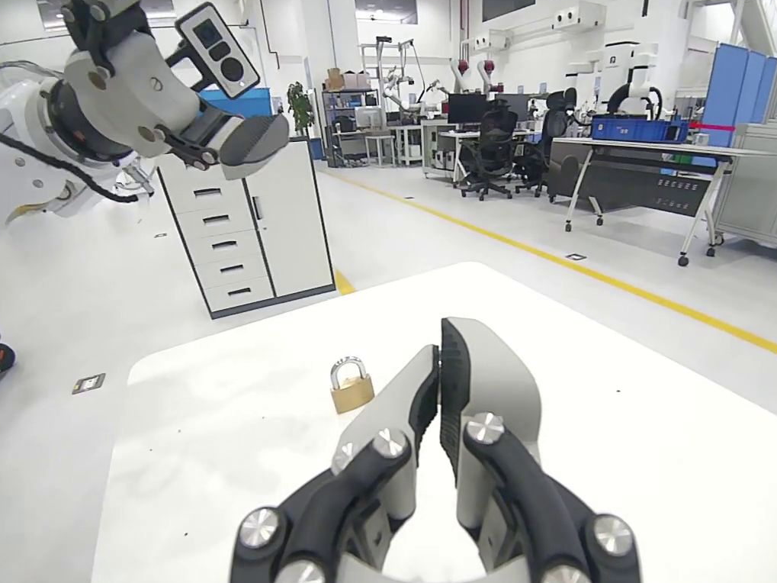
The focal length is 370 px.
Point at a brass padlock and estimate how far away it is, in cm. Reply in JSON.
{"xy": [348, 393], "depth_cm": 39.2}
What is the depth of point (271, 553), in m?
0.067
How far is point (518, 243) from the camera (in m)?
3.036
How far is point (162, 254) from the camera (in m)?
3.234
